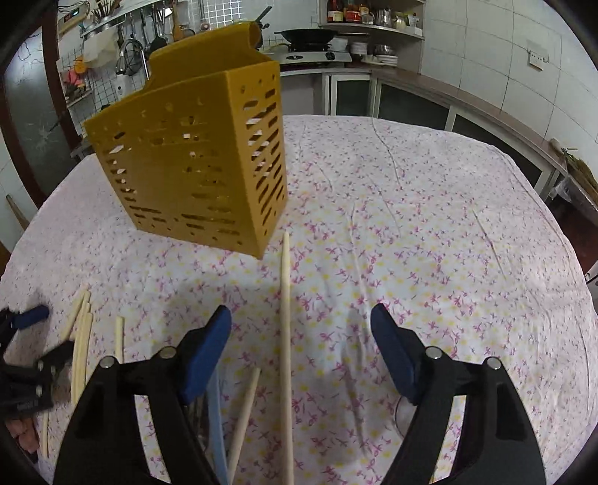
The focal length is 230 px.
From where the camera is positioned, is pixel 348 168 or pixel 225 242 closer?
pixel 225 242

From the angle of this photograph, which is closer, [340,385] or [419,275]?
[340,385]

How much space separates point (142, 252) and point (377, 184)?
0.798ft

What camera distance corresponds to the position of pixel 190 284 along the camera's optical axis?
0.518 feet

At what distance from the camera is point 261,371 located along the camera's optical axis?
121 mm

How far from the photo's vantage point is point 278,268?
0.17 m

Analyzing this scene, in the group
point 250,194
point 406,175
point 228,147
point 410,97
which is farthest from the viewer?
point 410,97

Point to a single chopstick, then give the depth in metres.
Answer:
[286,317], 0.142 metres

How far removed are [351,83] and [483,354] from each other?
1307mm

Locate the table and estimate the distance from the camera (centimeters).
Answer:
(430,231), 18.2 centimeters

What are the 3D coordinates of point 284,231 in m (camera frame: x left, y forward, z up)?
(0.012, 0.191, 0.011)

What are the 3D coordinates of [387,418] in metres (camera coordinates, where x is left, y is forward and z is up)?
(-0.050, 0.096, -0.099)

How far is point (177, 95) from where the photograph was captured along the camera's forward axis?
0.09m

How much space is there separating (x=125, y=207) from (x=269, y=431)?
225mm

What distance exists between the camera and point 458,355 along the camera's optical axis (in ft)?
0.37

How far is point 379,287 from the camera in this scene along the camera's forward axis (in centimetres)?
15.2

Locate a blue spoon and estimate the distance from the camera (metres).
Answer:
[217,422], 0.095 metres

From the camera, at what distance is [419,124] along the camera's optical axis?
958 millimetres

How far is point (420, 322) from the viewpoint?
13.2cm
